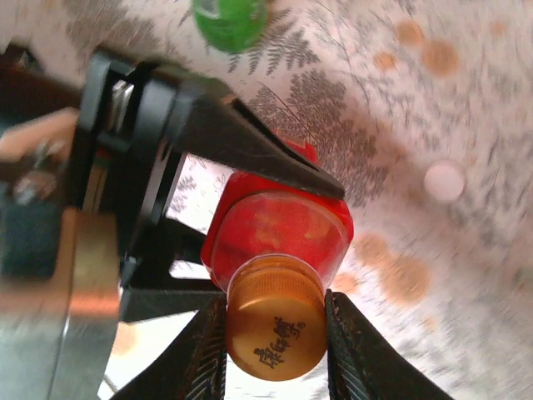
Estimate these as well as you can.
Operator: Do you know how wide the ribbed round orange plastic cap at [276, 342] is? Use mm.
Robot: Just about 25 mm.
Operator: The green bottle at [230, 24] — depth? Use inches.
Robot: I'd estimate 11.0 in.
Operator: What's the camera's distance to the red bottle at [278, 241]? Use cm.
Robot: 12.2 cm, roughly.
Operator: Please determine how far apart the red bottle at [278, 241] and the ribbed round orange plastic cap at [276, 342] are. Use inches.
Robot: Best guess: 1.9 in.
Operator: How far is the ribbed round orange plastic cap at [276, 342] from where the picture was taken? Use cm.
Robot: Estimated at 7.7 cm.
